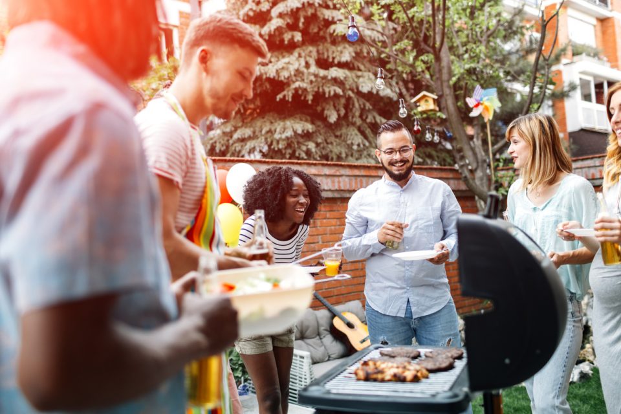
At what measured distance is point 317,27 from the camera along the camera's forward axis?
31.4ft

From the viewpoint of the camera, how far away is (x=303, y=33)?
9734 millimetres

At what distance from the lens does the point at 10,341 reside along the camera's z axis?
0.76 metres

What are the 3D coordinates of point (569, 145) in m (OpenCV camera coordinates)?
(6.00, -1.42, 11.53)

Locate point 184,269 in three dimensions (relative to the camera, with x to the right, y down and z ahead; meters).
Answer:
(-0.37, 0.18, 1.45)

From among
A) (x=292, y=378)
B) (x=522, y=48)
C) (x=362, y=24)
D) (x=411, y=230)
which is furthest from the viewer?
(x=522, y=48)

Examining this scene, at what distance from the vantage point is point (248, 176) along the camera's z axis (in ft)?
14.5

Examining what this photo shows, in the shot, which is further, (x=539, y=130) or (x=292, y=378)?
(x=292, y=378)

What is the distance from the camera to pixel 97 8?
2.57ft

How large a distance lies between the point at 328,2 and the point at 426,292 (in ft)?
25.4

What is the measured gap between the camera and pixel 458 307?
754 centimetres

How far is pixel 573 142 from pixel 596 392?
14070 mm

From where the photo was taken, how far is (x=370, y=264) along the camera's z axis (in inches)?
132

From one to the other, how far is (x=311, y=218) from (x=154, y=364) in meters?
3.16

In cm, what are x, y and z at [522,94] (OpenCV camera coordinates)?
(460, -244, 1081)

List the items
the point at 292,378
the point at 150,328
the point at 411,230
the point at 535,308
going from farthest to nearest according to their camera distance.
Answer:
the point at 292,378
the point at 411,230
the point at 535,308
the point at 150,328

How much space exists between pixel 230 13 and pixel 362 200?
7376mm

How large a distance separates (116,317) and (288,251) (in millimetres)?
2678

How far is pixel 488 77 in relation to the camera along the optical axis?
31.1 feet

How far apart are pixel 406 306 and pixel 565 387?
3.16 ft

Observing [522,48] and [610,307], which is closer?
[610,307]

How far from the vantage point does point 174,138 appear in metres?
1.44

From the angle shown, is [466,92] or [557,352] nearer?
[557,352]
